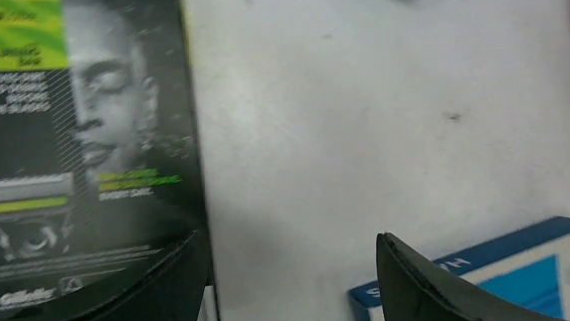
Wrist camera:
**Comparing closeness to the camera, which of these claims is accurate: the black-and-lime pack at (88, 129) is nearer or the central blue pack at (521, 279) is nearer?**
The black-and-lime pack is nearer

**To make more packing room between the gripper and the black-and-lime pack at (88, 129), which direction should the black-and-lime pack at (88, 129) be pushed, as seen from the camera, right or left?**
Left

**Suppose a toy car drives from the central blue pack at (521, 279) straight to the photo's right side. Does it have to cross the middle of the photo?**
No

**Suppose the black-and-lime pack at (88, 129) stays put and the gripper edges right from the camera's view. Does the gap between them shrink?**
No

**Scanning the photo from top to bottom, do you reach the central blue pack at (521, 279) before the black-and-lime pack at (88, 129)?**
No

